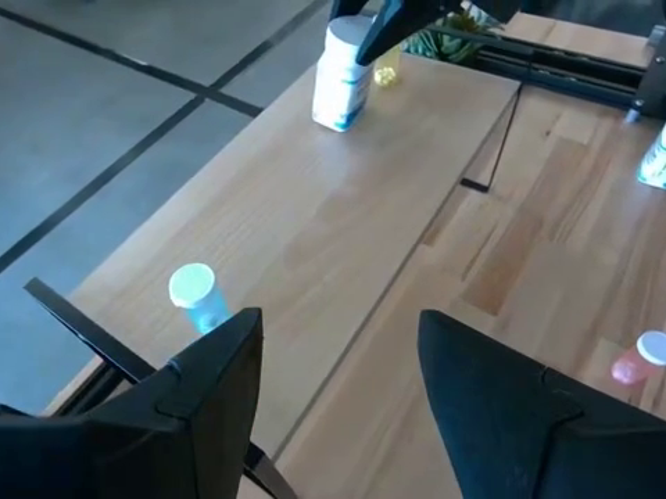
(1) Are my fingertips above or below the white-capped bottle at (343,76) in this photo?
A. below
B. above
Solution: A
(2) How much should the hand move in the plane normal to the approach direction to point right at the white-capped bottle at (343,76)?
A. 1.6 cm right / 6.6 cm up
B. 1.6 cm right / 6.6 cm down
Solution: A
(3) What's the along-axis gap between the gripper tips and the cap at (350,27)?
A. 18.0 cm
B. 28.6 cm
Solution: B
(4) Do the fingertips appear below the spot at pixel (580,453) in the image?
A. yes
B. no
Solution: B
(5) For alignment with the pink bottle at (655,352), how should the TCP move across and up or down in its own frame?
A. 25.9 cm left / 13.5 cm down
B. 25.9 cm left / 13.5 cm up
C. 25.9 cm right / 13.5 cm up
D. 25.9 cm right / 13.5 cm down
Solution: D
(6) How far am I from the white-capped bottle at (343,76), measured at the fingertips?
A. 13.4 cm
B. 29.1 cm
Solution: B
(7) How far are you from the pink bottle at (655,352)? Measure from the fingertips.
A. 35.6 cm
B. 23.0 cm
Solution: A
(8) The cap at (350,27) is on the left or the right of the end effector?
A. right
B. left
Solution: A
